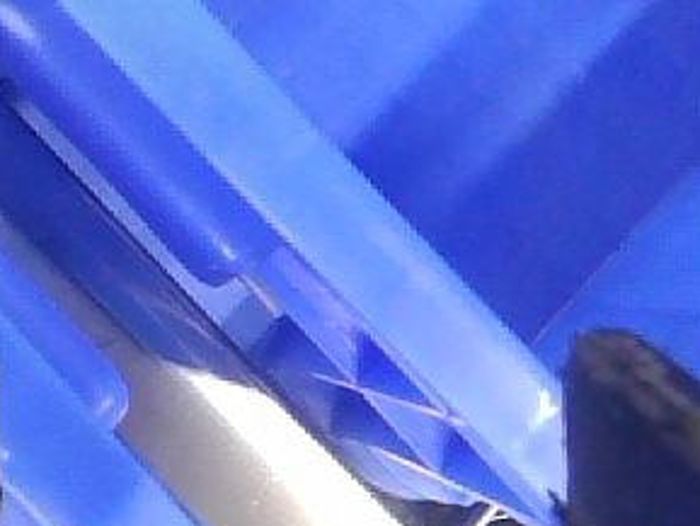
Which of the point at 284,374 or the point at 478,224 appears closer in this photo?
the point at 284,374

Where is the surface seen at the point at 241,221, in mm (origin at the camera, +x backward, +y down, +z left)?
(-191, -7, 18)

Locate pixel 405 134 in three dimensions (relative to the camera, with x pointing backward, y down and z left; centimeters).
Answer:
(-35.1, -3.8, -1.7)

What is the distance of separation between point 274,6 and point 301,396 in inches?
4.38

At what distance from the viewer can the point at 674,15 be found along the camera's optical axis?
0.381 metres

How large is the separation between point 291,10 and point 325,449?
0.409 ft

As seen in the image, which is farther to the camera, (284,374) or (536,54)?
(536,54)

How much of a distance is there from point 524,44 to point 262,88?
202 millimetres

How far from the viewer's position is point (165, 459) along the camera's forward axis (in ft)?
1.047

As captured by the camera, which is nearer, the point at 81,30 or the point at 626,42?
the point at 81,30

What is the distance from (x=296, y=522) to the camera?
326 mm

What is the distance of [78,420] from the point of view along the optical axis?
175 mm

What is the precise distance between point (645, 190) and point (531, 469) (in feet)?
0.675

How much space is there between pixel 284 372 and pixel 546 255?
91 mm

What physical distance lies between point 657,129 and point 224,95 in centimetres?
23.1

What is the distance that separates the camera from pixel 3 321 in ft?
0.565

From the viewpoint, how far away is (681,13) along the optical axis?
1.251 ft

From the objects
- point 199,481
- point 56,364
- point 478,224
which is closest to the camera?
point 56,364

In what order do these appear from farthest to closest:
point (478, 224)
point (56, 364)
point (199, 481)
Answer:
1. point (478, 224)
2. point (199, 481)
3. point (56, 364)

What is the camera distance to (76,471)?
0.573ft

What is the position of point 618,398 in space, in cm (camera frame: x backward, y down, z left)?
(-10.6, 1.1, -2.3)

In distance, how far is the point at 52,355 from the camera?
17.6 cm

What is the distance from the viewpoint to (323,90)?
0.343 meters
